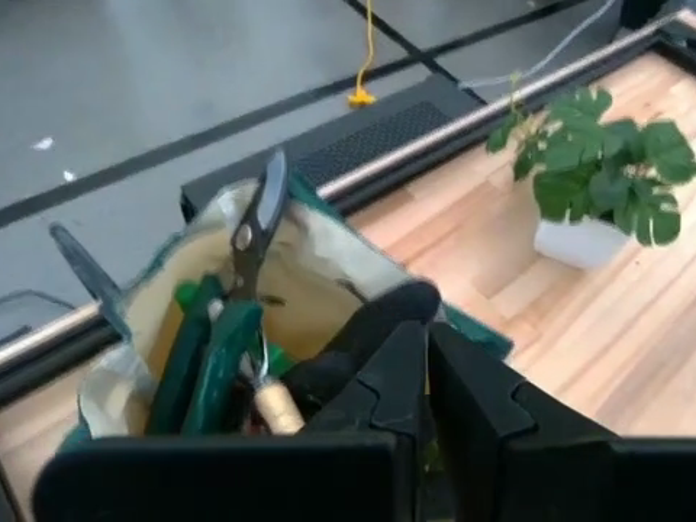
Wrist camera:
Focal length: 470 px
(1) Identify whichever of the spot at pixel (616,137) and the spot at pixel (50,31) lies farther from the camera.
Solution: The spot at pixel (50,31) is the more distant one.
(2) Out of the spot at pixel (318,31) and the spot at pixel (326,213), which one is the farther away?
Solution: The spot at pixel (318,31) is more distant.
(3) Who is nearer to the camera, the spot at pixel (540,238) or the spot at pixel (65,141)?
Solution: The spot at pixel (540,238), it seems.
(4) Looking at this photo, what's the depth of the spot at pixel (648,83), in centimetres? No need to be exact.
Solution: Around 60 cm.
